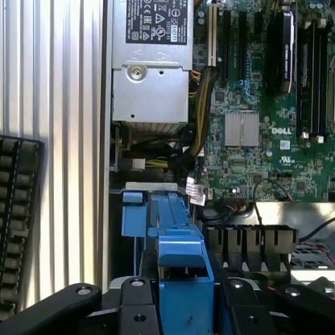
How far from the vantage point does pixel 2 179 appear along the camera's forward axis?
38.4cm

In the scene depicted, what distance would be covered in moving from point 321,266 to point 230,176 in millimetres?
147

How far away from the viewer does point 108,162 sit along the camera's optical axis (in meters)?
0.255

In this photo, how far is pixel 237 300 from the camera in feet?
0.320

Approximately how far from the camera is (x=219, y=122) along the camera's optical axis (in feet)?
1.361

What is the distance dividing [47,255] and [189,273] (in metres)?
0.362

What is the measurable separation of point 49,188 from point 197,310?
35.6 centimetres

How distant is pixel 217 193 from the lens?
16.46 inches

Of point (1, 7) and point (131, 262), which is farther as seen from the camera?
point (1, 7)

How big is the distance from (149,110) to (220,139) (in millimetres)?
175

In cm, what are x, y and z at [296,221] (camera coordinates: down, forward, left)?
(7.4, 44.0, -17.6)

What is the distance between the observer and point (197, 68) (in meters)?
0.406

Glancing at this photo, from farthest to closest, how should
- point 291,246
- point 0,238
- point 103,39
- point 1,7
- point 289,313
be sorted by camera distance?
1. point 1,7
2. point 0,238
3. point 291,246
4. point 103,39
5. point 289,313

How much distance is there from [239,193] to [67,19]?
32.8 centimetres

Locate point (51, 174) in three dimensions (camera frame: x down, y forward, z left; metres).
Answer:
(0.009, 0.425, 0.157)

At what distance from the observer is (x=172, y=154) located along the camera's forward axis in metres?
0.374

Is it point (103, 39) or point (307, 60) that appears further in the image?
point (307, 60)

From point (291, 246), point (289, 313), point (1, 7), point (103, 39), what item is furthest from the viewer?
point (1, 7)

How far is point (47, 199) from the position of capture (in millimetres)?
425

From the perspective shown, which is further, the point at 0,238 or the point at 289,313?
the point at 0,238

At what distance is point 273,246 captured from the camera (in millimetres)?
347

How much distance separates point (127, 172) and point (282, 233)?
18.0 centimetres

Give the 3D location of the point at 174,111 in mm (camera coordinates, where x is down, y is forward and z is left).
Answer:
(-47, 263, -6)
